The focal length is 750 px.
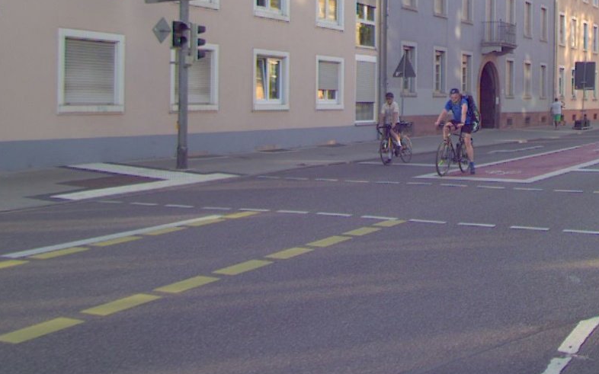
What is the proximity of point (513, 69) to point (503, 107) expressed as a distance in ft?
8.70

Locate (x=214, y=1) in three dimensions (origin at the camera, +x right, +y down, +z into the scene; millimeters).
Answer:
(-2253, -4800, 20486)

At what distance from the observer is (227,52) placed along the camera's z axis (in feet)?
69.6

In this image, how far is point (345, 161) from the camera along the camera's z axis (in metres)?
17.1

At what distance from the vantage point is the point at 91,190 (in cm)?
1305

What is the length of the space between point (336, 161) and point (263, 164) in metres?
1.63

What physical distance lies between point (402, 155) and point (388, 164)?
2.98m

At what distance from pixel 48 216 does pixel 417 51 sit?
22.7 m

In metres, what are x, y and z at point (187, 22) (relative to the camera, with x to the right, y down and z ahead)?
(-2.41, -3.48, 16.88)

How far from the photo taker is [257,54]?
22821 mm

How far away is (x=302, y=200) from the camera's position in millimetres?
10824

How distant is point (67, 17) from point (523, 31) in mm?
30402

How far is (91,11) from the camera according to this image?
17.4 metres

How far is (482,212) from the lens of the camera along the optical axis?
9.18 meters

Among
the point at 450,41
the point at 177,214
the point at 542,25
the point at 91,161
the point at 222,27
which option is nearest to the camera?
the point at 177,214

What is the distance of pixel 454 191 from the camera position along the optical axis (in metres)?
11.4

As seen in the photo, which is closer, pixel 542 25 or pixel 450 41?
pixel 450 41

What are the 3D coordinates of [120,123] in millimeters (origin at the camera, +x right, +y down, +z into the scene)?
(-4047, -1457, 18391)

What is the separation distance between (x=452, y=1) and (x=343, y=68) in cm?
971

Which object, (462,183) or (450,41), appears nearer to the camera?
(462,183)

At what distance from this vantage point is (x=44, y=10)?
16.5 m

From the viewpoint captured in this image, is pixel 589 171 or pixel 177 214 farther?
pixel 589 171

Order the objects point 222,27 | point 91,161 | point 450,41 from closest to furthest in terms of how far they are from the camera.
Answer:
point 91,161, point 222,27, point 450,41
